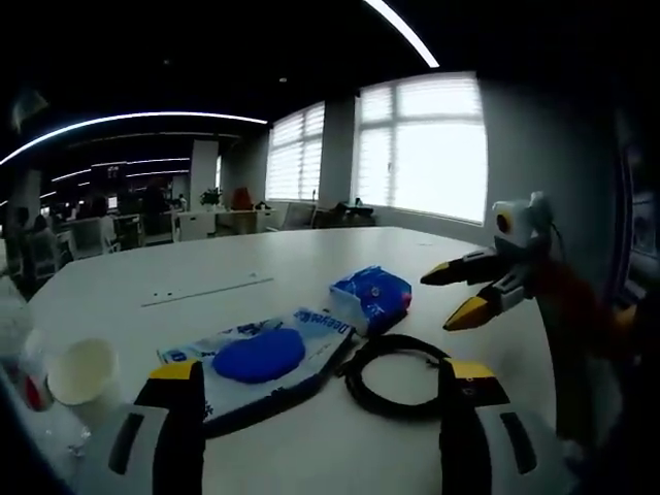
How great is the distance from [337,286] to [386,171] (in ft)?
8.249

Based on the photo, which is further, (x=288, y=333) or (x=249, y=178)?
(x=249, y=178)

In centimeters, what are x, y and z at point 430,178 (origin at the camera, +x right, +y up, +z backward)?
(112.2, 89.0, -202.8)

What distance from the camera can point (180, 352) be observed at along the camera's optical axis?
0.184m

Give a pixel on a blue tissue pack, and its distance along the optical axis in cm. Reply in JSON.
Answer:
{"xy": [371, 296], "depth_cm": 31.9}

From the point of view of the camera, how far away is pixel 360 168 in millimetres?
2766

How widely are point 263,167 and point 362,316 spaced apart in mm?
5123

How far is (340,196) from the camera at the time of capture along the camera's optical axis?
3023 millimetres

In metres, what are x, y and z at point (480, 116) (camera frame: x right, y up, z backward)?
(1.522, 1.441, -1.374)

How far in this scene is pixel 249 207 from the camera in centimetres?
343.7

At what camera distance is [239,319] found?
0.315 m

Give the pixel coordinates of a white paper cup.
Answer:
(81, 371)

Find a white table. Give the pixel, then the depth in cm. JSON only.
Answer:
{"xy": [308, 263], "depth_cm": 63.4}

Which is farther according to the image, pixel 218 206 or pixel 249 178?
pixel 249 178

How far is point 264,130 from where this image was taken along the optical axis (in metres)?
4.461

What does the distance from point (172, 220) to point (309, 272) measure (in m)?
2.535

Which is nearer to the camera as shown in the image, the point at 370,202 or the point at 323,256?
the point at 323,256

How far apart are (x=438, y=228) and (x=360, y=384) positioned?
7.184 feet

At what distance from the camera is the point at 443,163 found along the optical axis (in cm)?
186.1

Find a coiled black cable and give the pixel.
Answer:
(397,372)

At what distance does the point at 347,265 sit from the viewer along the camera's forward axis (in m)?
0.638
